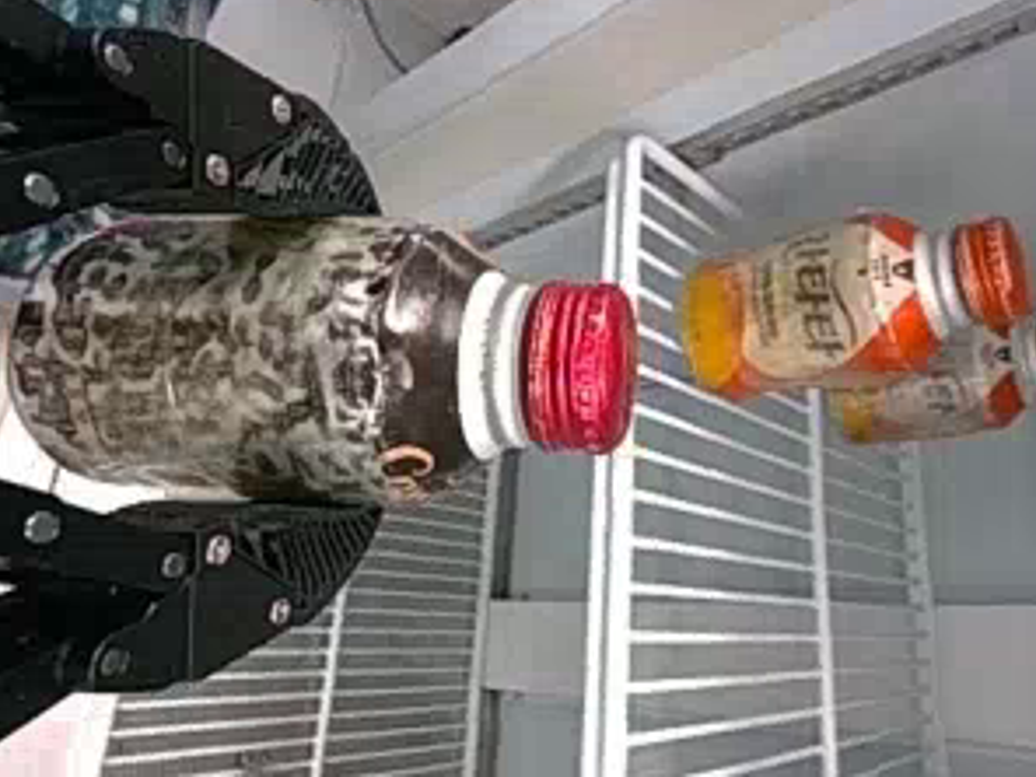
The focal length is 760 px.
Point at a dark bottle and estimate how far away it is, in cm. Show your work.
Position in the image: (264, 358)
Opposite edges: (323, 222), (323, 495)
Span in the image = 495 - 222 = 273 px
True span ≈ 5.7 cm
Distance = focal length * true span / span in the image = 760 * 5.7 / 273 = 15.9 cm
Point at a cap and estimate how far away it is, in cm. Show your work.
Position in the image: (992, 271)
Opposite edges: (979, 221), (1005, 326)
Span in the image = sqrt((1005 - 979)^2 + (326 - 221)^2) = 108 px
True span ≈ 3.9 cm
Distance = focal length * true span / span in the image = 760 * 3.9 / 108 = 27.4 cm
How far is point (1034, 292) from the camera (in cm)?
49.2
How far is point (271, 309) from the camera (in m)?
0.15
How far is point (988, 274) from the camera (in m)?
0.27
